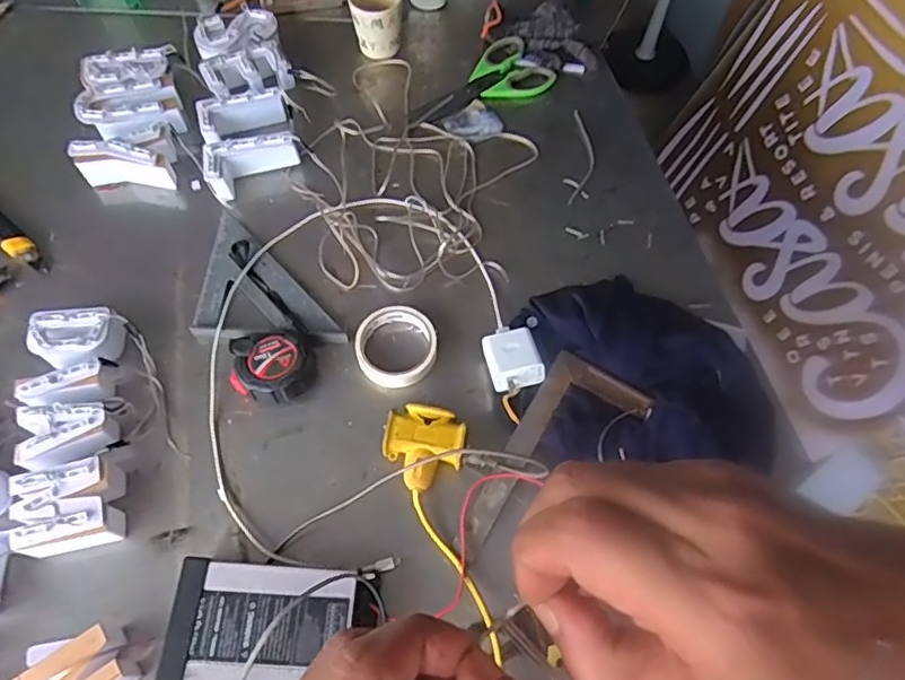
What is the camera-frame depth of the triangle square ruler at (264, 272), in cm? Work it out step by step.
Edge pixels: (222, 213), (346, 342)
Real size parallel to the image plane ≈ 21.0 cm
Size in the image = √((346 - 222)² + (342 - 213)²) = 179 px
Focal length ≈ 640 px
Distance from the camera = focal length × real size / size in the image = 640 × 21.0 / 179 = 75.1 cm
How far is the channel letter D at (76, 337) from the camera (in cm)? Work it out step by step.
Edge pixels: (25, 342), (126, 333)
Real size parallel to the image plane ≈ 11.1 cm
Size in the image = √((126 - 25)² + (342 - 333)²) = 101 px
Distance from the camera = focal length × real size / size in the image = 640 × 11.1 / 101 = 70.3 cm
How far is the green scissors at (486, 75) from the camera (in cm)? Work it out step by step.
Edge pixels: (410, 114), (557, 76)
Real size parallel to the image plane ≈ 21.6 cm
Size in the image = √((557 - 410)² + (114 - 76)²) = 152 px
Distance from the camera = focal length × real size / size in the image = 640 × 21.6 / 152 = 90.9 cm
